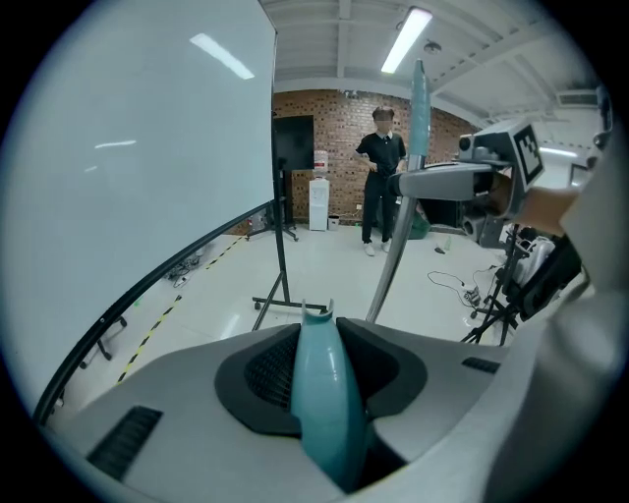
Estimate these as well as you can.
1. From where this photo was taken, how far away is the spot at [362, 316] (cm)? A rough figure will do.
95 cm.
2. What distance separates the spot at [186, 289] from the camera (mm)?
1064 mm.
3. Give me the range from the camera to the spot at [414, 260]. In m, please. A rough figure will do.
1.55 m.
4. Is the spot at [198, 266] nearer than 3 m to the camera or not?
Yes.
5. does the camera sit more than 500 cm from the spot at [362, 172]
No.
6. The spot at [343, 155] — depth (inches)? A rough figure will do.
78 in.
